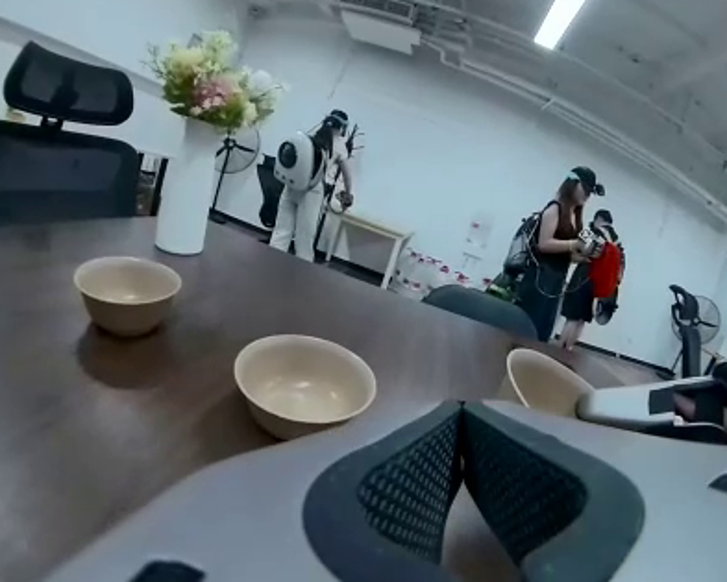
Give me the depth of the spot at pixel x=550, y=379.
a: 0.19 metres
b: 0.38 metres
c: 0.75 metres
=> a: 0.19 metres
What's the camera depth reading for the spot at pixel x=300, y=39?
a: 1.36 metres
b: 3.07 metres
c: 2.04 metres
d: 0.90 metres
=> b: 3.07 metres
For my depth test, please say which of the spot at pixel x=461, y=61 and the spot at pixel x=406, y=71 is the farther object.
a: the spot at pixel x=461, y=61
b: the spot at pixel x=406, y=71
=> b: the spot at pixel x=406, y=71
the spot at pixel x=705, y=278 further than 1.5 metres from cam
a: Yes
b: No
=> a: Yes
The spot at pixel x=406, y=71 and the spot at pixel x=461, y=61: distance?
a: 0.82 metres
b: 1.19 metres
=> a: 0.82 metres
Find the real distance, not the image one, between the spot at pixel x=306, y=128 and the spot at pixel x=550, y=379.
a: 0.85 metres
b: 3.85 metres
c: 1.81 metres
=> b: 3.85 metres
